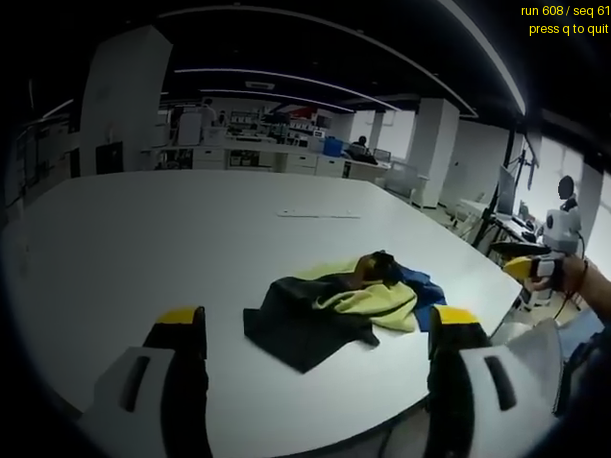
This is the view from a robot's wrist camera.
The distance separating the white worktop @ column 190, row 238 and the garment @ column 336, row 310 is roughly 36.5cm.
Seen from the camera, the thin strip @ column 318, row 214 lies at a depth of 67.7cm.
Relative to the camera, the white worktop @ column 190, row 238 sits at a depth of 43.0cm.
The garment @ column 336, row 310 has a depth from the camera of 29.4cm.
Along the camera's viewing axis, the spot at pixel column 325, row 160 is 257.2cm out.
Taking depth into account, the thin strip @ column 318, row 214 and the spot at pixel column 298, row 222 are 10.1cm apart.
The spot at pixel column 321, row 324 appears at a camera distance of 28.1cm.
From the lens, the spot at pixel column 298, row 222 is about 60.5cm away.
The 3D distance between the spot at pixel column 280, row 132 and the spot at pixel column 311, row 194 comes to 529.3cm.
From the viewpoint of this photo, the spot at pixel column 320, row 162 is 256.0cm away.
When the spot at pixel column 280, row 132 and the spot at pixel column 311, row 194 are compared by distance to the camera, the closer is the spot at pixel column 311, row 194.
